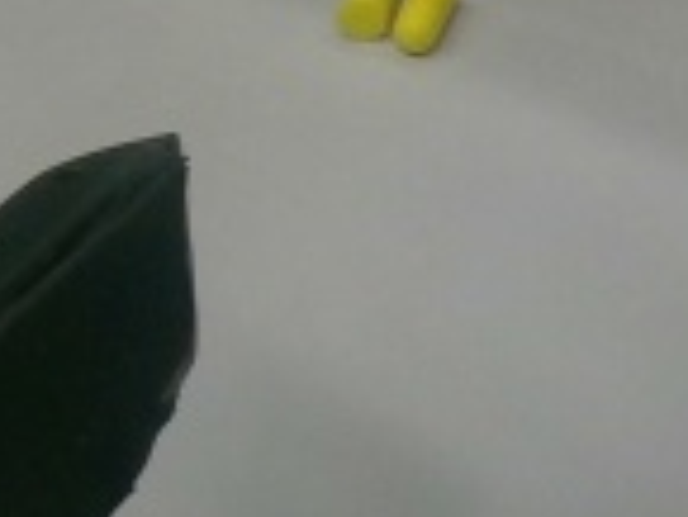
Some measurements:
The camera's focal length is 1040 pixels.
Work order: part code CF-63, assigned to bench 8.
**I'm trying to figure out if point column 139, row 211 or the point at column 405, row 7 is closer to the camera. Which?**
point column 139, row 211

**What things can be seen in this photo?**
Two yellow rounded objects and a dark gripper finger are in view against a plain grey-white surface.

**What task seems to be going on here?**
The gripper may be moving over the surface to pick something up, but it isn't holding anything in view.

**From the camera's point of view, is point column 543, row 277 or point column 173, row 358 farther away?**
point column 543, row 277

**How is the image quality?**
Blurry and low resolution, with dim, soft light.

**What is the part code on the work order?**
The part code is CF-63.

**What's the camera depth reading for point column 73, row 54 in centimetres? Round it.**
26 cm

